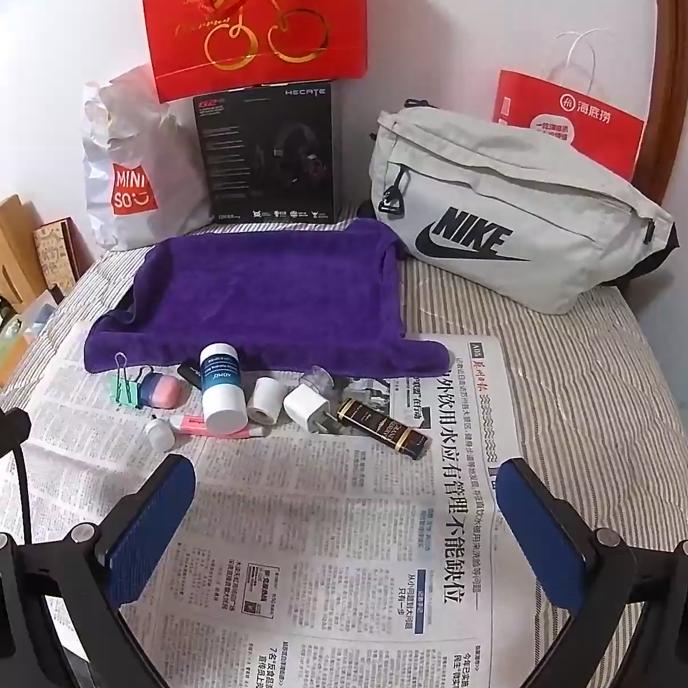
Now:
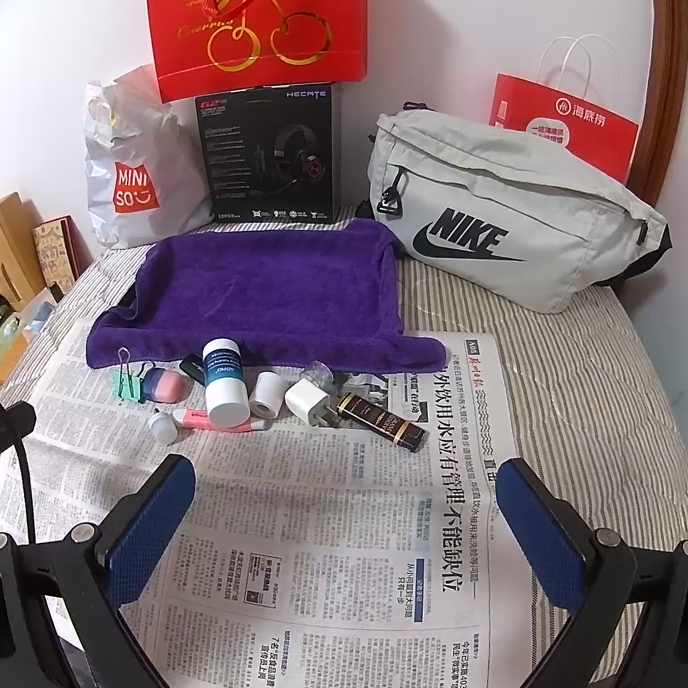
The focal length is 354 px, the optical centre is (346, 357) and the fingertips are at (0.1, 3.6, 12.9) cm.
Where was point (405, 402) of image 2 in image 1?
[407, 407]
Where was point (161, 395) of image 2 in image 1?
[159, 400]
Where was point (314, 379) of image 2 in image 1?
[313, 384]
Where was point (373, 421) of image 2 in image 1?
[373, 428]
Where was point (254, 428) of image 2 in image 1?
[252, 434]
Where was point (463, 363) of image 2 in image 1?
[467, 366]
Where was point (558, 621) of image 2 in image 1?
[560, 626]
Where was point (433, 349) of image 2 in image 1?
[437, 352]
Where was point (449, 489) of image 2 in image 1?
[451, 497]
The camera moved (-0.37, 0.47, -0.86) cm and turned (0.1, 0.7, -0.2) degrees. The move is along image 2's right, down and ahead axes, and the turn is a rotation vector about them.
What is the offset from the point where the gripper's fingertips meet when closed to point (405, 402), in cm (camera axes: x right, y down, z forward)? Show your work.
Match in image 1: (407, 407)
Lens distortion: small
With the camera's turn undone = (407, 407) rotated by (-0.1, -0.7, 0.2) degrees = (402, 408)
Shift in y = 408 − 402 = 6 px, too small to triangulate
Depth by eye ≈ 32.2 cm
Right of the camera = (x − centre x) × depth / focal length = (405 − 346) × 32.2 / 354 = 5.4 cm
Down from the camera = (y − centre y) × depth / focal length = (402 − 357) × 32.2 / 354 = 4.1 cm
Offset = (right, down, depth) − fingertips = (5.4, 4.1, 32.2) − (0.1, 3.6, 12.9) = (5.3, 0.5, 19.3) cm
Is that point where the fingertips would close? no
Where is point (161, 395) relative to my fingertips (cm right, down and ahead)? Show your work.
Match in image 1: (159, 400)
Lens distortion: too large to triangulate
Depth by eye ≈ 31.0 cm
Right of the camera ≈ -18.0 cm
Down from the camera ≈ 3.7 cm
Offset = (right, down, depth) − fingertips = (-18.0, 3.7, 31.0) − (0.1, 3.6, 12.9) = (-18.1, 0.1, 18.1) cm
Is that point where the fingertips would close? no
